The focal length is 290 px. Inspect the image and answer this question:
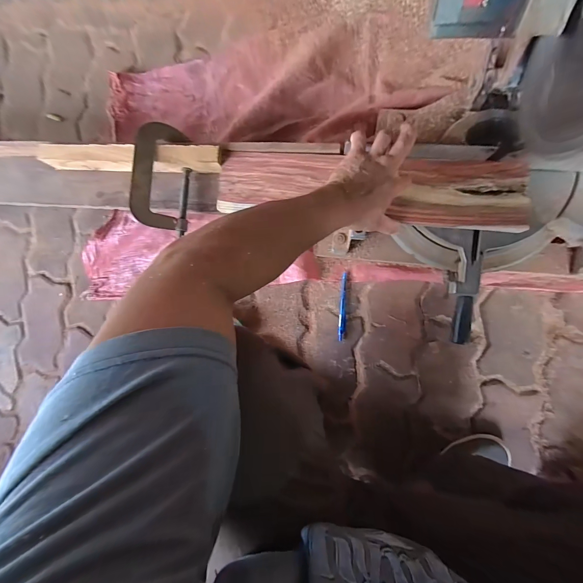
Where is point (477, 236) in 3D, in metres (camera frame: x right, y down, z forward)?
(0.299, -0.088, 0.470)

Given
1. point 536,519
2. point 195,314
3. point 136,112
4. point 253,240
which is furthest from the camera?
point 136,112

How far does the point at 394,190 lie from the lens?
1.371 feet

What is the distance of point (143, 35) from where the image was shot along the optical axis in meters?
0.681

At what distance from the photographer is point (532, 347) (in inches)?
22.00

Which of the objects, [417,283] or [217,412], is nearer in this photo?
[217,412]

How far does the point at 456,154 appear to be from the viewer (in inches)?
16.68

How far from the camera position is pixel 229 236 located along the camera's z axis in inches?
9.56

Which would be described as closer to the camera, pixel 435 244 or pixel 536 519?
pixel 536 519

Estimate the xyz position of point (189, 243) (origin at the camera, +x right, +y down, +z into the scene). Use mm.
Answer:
(-82, -38, 236)

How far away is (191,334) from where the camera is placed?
0.175 metres

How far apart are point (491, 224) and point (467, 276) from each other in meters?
0.086

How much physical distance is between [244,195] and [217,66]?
0.372m

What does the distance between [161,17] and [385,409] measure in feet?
3.287

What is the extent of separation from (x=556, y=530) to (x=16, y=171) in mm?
962

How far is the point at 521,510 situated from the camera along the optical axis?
0.320m

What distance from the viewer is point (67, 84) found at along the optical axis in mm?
702

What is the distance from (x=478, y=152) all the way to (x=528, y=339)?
0.375 meters

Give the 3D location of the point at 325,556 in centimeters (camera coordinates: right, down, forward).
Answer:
(2.4, 18.7, 20.7)

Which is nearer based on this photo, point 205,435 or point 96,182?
point 205,435

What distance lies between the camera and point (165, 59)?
679 millimetres

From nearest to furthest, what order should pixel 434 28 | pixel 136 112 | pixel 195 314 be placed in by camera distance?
pixel 195 314, pixel 434 28, pixel 136 112

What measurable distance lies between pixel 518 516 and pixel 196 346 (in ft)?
1.304
